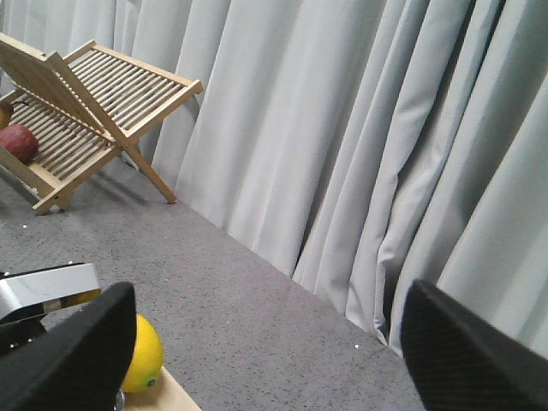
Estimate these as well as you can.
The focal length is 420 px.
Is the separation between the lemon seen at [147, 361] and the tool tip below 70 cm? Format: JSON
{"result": true}

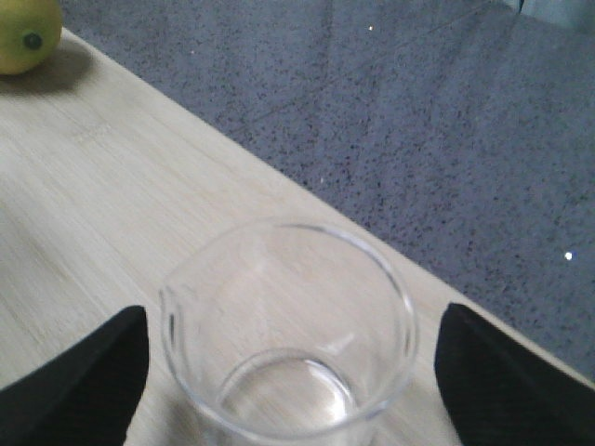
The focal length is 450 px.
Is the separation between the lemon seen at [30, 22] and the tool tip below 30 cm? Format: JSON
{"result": true}

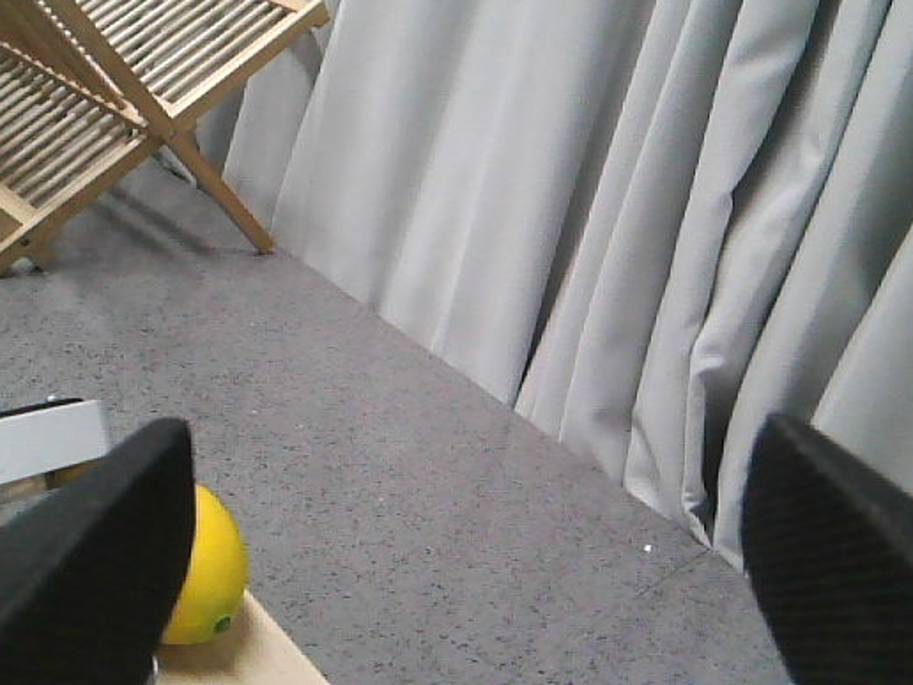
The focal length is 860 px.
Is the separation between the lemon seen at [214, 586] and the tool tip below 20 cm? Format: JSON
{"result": false}

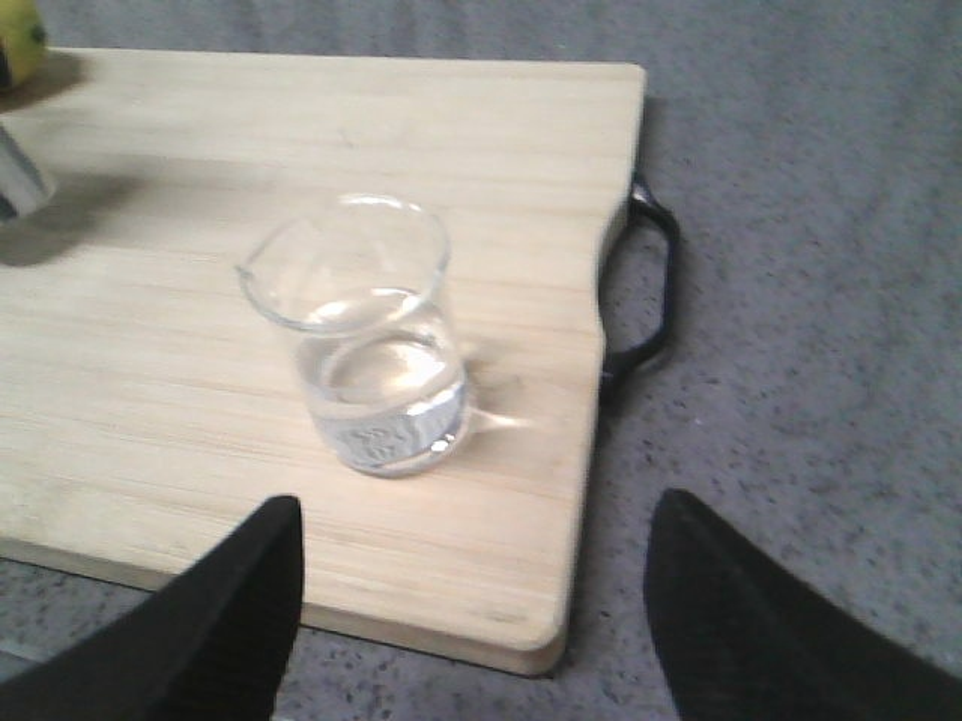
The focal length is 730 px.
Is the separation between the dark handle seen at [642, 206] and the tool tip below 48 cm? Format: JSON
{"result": true}

